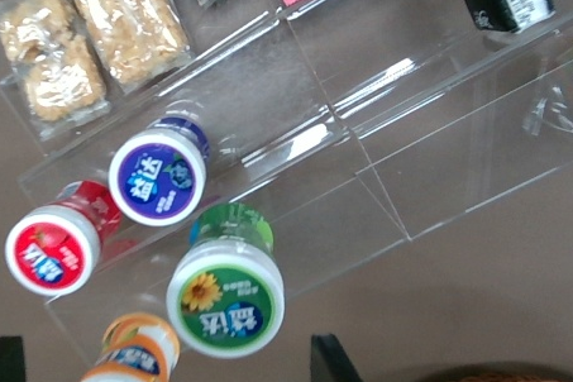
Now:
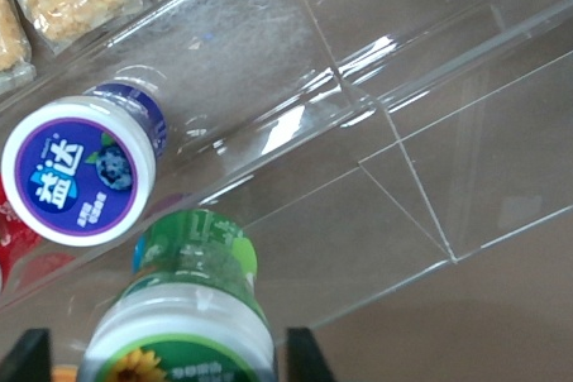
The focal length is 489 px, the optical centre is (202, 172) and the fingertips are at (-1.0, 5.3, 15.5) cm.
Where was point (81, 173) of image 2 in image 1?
[160, 178]
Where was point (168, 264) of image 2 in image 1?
[216, 233]
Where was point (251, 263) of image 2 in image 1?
[269, 237]
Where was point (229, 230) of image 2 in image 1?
[254, 216]
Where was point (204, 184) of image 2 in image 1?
[234, 188]
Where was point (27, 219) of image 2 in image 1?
[124, 208]
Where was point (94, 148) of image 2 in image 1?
[169, 162]
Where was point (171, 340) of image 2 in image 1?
[222, 267]
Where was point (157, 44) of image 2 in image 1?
[202, 89]
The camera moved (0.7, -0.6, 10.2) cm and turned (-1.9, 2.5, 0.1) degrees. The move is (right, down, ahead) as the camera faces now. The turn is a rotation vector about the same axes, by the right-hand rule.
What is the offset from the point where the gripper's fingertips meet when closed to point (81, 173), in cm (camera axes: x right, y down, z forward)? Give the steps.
In image 1: (160, 178)
Lens distortion: small
Corrected for the turn = (160, 178) rotated by (1.9, -2.5, -0.1) degrees = (138, 162)
Parallax in x = 138 - 81 = 57 px
Pixels from centre = 138 - 202 = -64 px
Depth = (focal length * move right - pixels from centre * move ahead) / parallax = (489 * 0.7 - (-64) * 10.2) / 57 = (342.3 - (-652.8)) / 57 = 995.1 / 57 = 17.5 cm
Right of the camera = (x - centre x) * depth / focal length = (81 - 202) * 17.5 / 489 = -4.3 cm
Down from the camera = (y - centre y) * depth / focal length = (173 - 172) * 17.5 / 489 = 0.0 cm
Offset = (right, down, depth) - fingertips = (-4.3, 0.0, 17.5) - (-1.0, 5.3, 15.5) = (-3.3, -5.3, 2.0) cm
Would closing now pinch that exact spot? no
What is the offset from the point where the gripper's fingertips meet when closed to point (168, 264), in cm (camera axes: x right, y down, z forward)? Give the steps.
In image 1: (216, 233)
Lens distortion: small
Corrected for the turn = (216, 233) rotated by (1.9, -2.5, -0.1) degrees = (195, 217)
Parallax in y = 217 - 264 = -47 px
Pixels from centre = 217 - 172 = 45 px
Depth = (focal length * move down - pixels from centre * move ahead) / parallax = (489 * (-0.6) - 45 * 10.2) / (-47) = (-293.4 - 459) / (-47) = -752.4 / (-47) = 16.0 cm
Right of the camera = (x - centre x) * depth / focal length = (168 - 202) * 16.0 / 489 = -1.1 cm
Down from the camera = (y - centre y) * depth / focal length = (264 - 172) * 16.0 / 489 = 3.0 cm
Offset = (right, down, depth) - fingertips = (-1.1, 3.0, 16.0) - (-1.0, 5.3, 15.5) = (-0.1, -2.3, 0.5) cm
Would closing now pinch that exact spot? no
